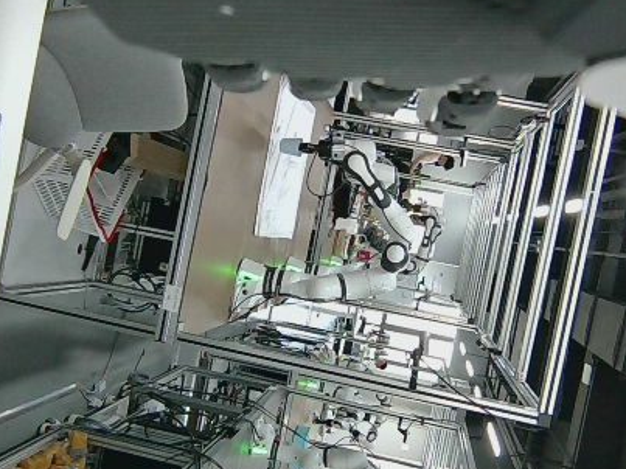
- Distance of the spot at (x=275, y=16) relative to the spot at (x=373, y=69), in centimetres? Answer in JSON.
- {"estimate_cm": 2.1}
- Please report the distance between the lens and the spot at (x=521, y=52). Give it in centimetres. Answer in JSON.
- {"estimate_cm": 11.1}
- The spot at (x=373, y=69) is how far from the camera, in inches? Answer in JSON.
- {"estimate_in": 4.8}
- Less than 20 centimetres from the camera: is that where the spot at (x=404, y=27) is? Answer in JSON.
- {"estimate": true}
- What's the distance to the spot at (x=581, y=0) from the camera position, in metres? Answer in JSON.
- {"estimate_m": 0.091}
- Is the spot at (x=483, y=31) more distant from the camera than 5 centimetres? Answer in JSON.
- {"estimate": true}
